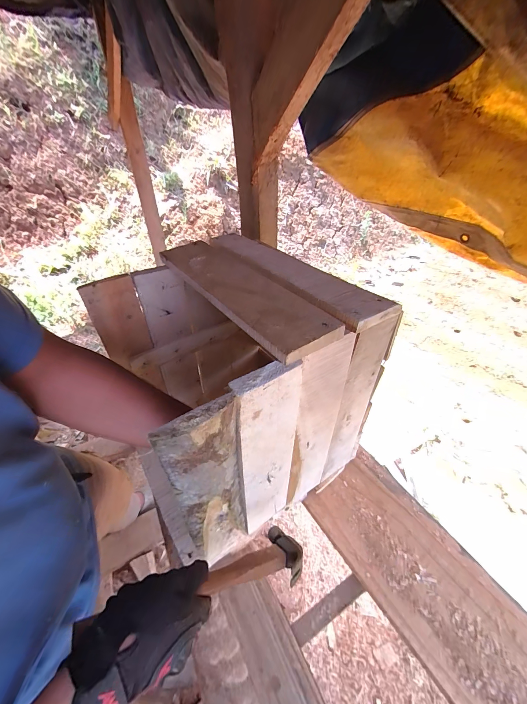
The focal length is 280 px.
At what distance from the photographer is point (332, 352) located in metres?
0.354

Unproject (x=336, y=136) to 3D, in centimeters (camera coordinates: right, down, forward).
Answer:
(21.2, -62.2, 81.9)

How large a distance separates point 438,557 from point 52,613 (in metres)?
0.602

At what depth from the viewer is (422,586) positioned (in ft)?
1.635

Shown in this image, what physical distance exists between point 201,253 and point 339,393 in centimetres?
35.1

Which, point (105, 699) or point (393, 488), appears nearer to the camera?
point (105, 699)

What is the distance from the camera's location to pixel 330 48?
1.523ft

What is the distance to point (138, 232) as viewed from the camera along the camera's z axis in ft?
8.359

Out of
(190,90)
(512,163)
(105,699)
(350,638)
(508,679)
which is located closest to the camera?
(105,699)

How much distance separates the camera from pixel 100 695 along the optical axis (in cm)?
23.3

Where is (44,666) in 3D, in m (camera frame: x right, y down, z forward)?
(-0.246, 0.353, 0.319)

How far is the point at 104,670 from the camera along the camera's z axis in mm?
239

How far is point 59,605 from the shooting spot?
0.312 m

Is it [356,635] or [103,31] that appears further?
[103,31]

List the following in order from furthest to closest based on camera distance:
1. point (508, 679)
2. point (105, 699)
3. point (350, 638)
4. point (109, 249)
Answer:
point (109, 249)
point (350, 638)
point (508, 679)
point (105, 699)

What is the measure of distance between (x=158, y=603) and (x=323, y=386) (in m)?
0.302

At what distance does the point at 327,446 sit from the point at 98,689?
1.267ft

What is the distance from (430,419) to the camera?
7.002 ft

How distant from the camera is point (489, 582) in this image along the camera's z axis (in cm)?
51.9

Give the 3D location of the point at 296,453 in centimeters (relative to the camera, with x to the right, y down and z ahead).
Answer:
(5.3, 16.4, 45.7)

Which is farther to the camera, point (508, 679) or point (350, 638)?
point (350, 638)

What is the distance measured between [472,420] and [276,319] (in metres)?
2.336

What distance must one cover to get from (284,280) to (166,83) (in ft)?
5.066
